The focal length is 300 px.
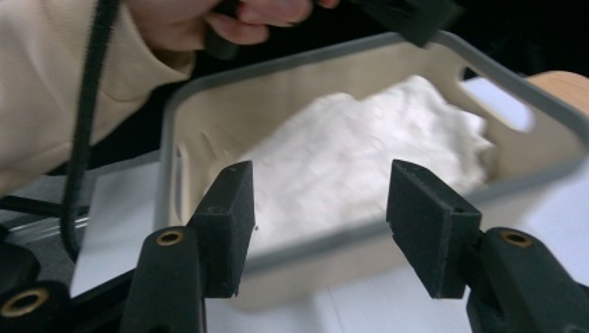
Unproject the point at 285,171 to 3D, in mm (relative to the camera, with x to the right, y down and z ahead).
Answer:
(-7, 5, 261)

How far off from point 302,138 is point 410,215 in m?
0.19

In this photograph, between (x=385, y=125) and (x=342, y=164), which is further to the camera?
(x=385, y=125)

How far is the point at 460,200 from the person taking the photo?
7.5 cm

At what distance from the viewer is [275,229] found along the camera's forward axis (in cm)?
23.9

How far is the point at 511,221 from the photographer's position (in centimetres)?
21.4

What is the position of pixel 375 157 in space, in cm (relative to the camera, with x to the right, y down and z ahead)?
(7.0, -0.7, 25.7)

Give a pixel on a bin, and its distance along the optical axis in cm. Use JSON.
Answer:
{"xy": [210, 104], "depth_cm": 29.2}

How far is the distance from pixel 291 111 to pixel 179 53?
0.393ft

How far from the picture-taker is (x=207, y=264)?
0.07m

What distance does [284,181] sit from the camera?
0.844 feet

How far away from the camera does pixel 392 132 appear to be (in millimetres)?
277

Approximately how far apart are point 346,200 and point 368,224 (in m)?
0.08

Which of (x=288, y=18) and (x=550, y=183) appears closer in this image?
(x=550, y=183)

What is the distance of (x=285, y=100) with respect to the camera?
1.000 ft

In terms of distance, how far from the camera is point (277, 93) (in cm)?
29.8

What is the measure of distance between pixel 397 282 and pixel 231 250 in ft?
0.59

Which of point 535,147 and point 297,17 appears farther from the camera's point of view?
point 535,147
